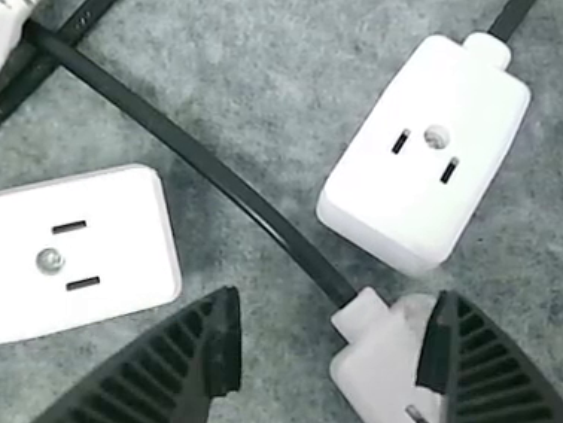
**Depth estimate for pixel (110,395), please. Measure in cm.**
9.7 centimeters

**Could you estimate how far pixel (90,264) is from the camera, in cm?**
13.8 centimeters

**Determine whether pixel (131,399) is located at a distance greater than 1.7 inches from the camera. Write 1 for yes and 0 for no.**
1

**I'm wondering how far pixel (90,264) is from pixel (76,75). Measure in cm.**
5.3 centimeters

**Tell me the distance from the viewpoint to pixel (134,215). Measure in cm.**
14.0 centimeters

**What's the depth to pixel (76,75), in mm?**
165 millimeters

